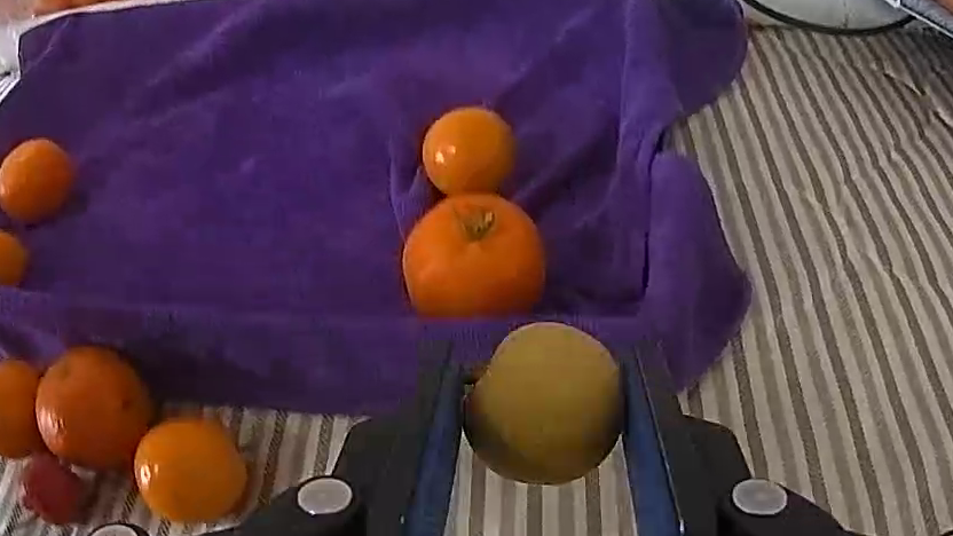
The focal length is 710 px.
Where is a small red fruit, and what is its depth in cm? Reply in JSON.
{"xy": [55, 488], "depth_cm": 16.5}
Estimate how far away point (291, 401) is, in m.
0.20
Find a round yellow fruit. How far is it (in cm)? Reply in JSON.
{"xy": [544, 403], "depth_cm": 10.9}
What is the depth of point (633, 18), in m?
0.30
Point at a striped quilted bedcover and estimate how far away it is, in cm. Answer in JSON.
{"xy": [927, 321], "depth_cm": 21.3}
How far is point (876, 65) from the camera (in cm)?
33.1
